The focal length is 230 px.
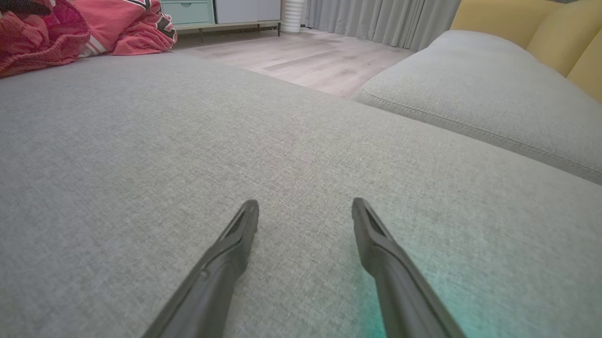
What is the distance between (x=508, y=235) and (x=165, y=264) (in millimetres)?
163

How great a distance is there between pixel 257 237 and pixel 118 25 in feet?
1.430

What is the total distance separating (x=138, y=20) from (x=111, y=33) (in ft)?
0.160

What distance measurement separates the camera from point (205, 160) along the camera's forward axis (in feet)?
0.461

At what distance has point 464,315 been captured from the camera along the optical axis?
3.32 inches

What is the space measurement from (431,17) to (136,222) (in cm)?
367.3

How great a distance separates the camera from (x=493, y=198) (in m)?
0.139

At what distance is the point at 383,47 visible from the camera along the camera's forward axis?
2.819 meters

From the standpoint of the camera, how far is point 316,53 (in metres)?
2.172

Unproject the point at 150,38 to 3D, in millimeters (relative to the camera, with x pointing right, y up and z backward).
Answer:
(-248, 246, -370)

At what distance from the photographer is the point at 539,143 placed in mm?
335

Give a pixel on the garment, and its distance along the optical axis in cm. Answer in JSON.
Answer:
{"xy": [71, 28], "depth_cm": 29.2}

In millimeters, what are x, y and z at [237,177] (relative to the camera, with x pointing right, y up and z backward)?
(-36, 6, -132)

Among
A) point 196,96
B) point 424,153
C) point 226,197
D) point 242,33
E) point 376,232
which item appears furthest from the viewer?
point 242,33

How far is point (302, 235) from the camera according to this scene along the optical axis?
0.345 ft

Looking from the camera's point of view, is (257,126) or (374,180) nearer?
(374,180)

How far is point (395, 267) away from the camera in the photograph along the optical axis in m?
0.069

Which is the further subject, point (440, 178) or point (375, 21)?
point (375, 21)
